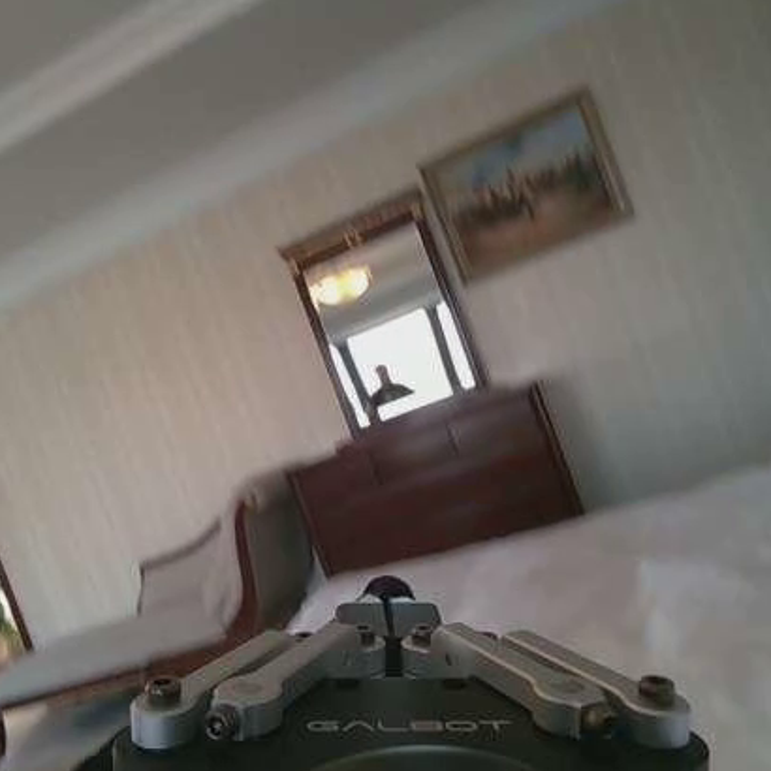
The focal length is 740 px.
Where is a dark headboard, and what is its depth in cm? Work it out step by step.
Location: (471, 469)
Edge pixels: (304, 511), (557, 445)
Span in the image = sqrt((557 - 304)^2 + (511 - 445)^2) = 261 px
Real span: about 111.2 cm
Distance = focal length * real span / span in the image = 740 * 111.2 / 261 = 315.3 cm
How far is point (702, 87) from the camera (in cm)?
304.9
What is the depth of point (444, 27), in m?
3.219
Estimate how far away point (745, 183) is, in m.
3.047
